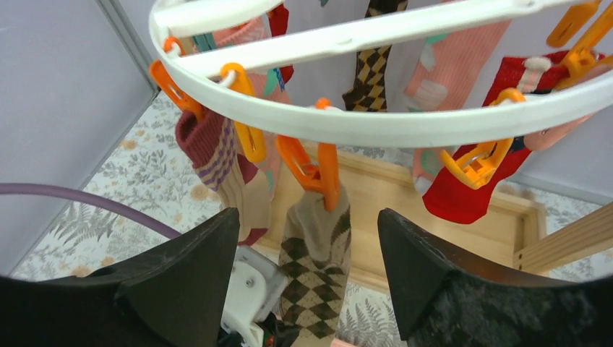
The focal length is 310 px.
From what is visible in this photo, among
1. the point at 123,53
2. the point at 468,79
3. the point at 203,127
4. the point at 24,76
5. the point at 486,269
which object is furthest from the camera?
the point at 123,53

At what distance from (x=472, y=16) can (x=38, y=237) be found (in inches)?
31.51

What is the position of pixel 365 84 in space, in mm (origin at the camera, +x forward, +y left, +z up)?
(484, -87, 144)

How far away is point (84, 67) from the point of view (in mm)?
642

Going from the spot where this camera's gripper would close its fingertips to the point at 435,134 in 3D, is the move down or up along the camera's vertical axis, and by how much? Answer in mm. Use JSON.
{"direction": "up", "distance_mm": 34}

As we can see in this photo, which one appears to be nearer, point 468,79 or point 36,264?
point 468,79

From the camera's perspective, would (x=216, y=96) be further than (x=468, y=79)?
No

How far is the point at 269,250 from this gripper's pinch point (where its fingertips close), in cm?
42.2

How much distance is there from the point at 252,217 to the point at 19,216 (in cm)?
52.7

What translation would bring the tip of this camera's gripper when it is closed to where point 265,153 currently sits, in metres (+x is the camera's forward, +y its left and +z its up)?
(0.070, 0.030, 0.035)

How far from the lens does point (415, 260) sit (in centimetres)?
9.7

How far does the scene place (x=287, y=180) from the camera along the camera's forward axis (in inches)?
25.96

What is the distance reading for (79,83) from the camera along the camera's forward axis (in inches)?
25.26

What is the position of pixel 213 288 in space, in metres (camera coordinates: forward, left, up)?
(0.112, 0.034, -0.040)

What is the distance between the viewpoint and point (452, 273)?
0.073 meters

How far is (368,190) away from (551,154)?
1.199 feet

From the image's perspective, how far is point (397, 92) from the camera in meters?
0.605

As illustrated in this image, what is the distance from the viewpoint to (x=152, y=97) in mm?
817

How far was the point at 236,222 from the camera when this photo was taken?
0.481ft

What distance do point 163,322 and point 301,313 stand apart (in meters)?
0.296

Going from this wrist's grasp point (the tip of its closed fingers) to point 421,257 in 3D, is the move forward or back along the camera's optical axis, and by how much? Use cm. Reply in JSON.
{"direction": "back", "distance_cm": 5.8}

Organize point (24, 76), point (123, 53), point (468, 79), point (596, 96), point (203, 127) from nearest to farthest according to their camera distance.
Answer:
1. point (596, 96)
2. point (203, 127)
3. point (468, 79)
4. point (24, 76)
5. point (123, 53)

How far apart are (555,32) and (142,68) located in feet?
2.706

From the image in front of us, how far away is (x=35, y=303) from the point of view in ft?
0.145

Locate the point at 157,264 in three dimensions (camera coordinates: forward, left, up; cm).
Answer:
(8.1, 4.0, -2.3)

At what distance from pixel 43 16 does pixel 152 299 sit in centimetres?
71.6

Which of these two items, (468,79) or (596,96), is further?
(468,79)
